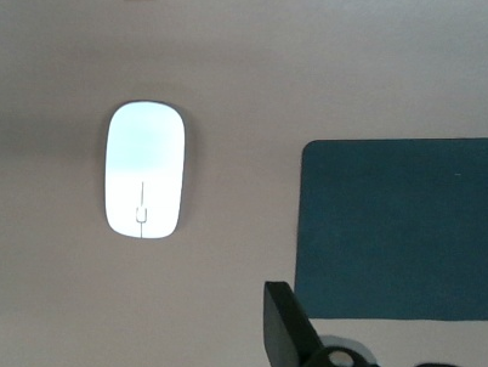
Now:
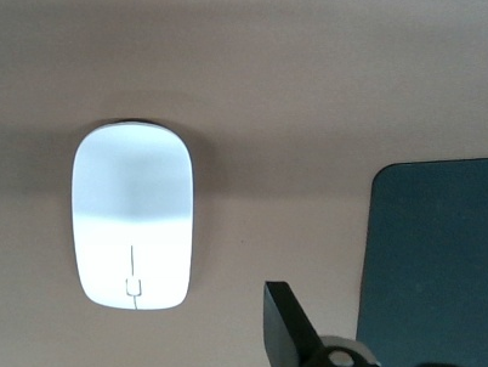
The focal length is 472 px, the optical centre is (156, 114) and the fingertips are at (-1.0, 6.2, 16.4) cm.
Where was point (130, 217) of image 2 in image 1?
[143, 162]
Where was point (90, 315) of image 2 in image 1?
[109, 243]
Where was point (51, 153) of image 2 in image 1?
[92, 122]
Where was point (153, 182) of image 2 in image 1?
[159, 139]
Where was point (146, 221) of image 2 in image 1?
[154, 166]
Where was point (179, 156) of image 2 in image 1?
[177, 123]
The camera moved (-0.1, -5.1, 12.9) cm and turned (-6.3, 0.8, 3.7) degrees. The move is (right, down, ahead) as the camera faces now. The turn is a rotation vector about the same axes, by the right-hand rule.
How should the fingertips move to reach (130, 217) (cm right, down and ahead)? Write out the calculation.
In image 1: (143, 162)
Lens distortion: small
Without the rotation = (143, 162) rotated by (6.3, -0.8, -3.7) degrees = (138, 111)
Disparity in y = 111 - 217 = -106 px
Pixels from centre = 111 - 114 = -3 px
Depth = (focal length * move down - pixels from centre * move ahead) / disparity = (472 * (-5.1) - (-3) * 12.9) / (-106) = (-2407.2 - (-38.7)) / (-106) = -2368.5 / (-106) = 22.3 cm
Right of the camera = (x - centre x) * depth / focal length = (130 - 156) * 22.3 / 472 = -1.2 cm
Down from the camera = (y - centre y) * depth / focal length = (217 - 114) * 22.3 / 472 = 4.9 cm
From the fingertips = (right, down, depth) - fingertips = (-1.2, 4.9, 22.3) - (-1.0, 6.2, 16.4) = (-0.2, -1.3, 5.9) cm
Between the fingers? no
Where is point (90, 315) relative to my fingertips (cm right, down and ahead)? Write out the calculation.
In image 1: (109, 243)
Lens distortion: small
Without the rotation = (109, 243) rotated by (6.3, -0.8, -3.7) degrees = (110, 192)
Disparity in y = 192 - 315 = -123 px
Pixels from centre = 192 - 114 = 78 px
Depth = (focal length * move down - pixels from centre * move ahead) / disparity = (472 * (-5.1) - 78 * 12.9) / (-123) = (-2407.2 - 1006.2) / (-123) = -3413.4 / (-123) = 27.8 cm
Right of the camera = (x - centre x) * depth / focal length = (90 - 156) * 27.8 / 472 = -3.9 cm
Down from the camera = (y - centre y) * depth / focal length = (315 - 114) * 27.8 / 472 = 11.8 cm
From the fingertips = (right, down, depth) - fingertips = (-3.9, 11.8, 27.8) - (-1.0, 6.2, 16.4) = (-2.9, 5.6, 11.4) cm
Between the fingers? no
